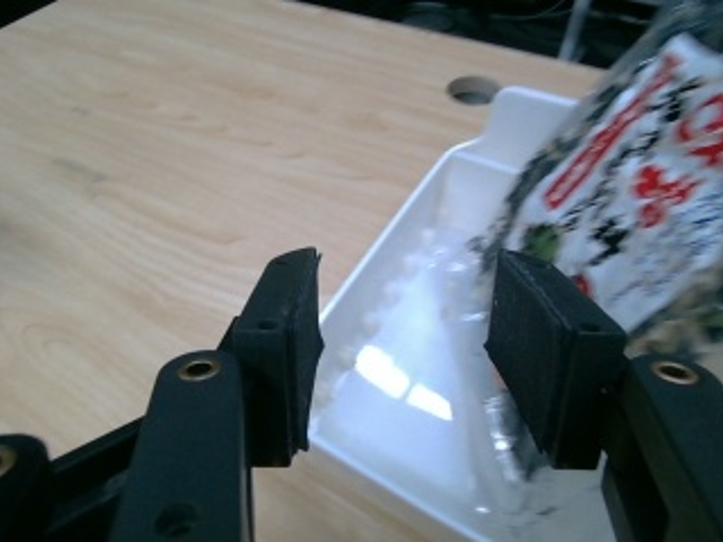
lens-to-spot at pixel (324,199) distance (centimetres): 36.8
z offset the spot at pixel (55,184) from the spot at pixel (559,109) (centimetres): 11.5
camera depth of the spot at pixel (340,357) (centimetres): 27.0
